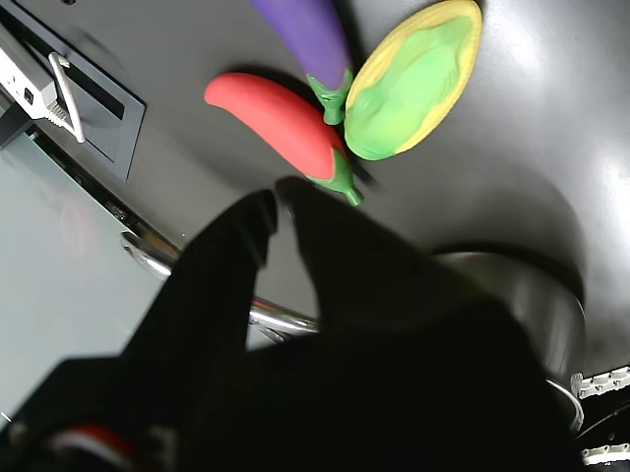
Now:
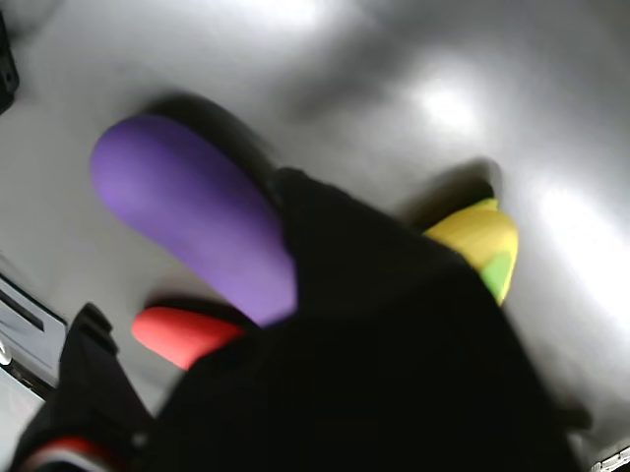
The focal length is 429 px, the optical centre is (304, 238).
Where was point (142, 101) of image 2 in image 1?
out of view
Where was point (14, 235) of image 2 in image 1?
[121, 26]
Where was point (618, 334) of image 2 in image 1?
[600, 176]
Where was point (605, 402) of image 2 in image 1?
[597, 274]
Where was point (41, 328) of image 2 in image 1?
[120, 116]
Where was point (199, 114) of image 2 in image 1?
out of view
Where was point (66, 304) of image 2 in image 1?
[150, 85]
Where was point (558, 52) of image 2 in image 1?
out of view
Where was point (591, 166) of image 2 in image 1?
out of view
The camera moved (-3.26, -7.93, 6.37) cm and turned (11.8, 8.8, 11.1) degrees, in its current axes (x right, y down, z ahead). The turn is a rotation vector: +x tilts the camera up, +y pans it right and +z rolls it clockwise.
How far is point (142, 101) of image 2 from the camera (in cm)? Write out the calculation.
Same point in image 1: out of view, so can't triangulate
Depth ≈ 14.6 cm
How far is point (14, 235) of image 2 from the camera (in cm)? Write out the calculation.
Same point in image 1: (121, 26)
Lens distortion: too large to triangulate
Depth ≈ 22.3 cm
